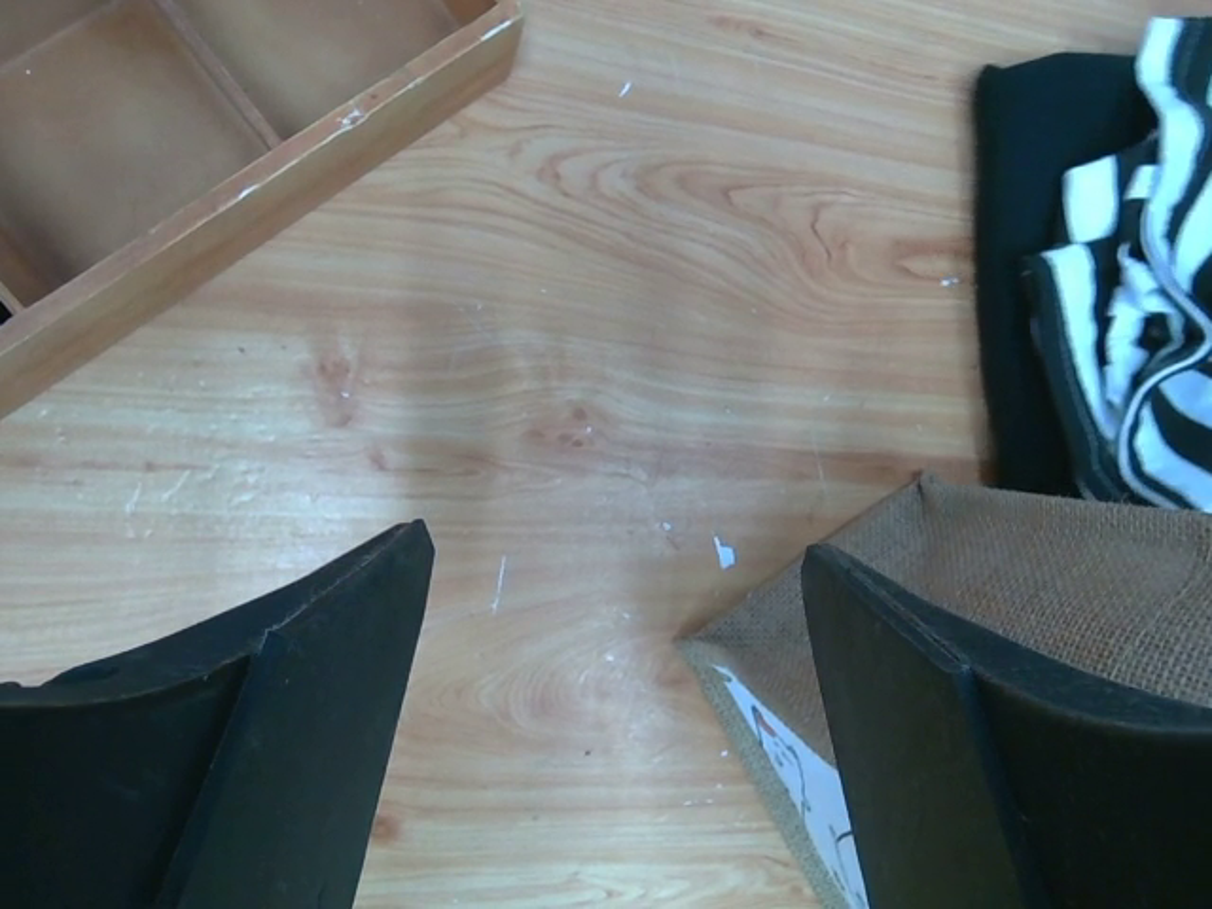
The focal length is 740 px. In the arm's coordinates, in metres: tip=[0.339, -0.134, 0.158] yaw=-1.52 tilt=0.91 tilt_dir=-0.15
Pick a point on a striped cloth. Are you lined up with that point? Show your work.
Striped cloth: at (1122, 292)
Where the gripper would land if lowered vertically: (526, 509)
Offset right in the picture ≈ 0.239 m
Offset up in the picture ≈ 0.095 m
Picture right, in the arm's axes = (cos(yaw), sin(yaw)) = (cos(-1.52), sin(-1.52)) = (0.051, -0.999)
Picture up, in the arm's axes = (-sin(yaw), cos(yaw)) = (0.999, 0.051)
Move = offset right · picture right + offset up · picture up = 0.239 · (0.051, -0.999) + 0.095 · (0.999, 0.051) = (0.107, -0.234) m
New position = tip + move = (0.339, -0.134) + (0.107, -0.234) = (0.446, -0.368) m
Length of the move = √(0.107² + (-0.234)²) = 0.257 m
Lined up (within 0.02 m)? 0.257 ≥ 0.02, so no
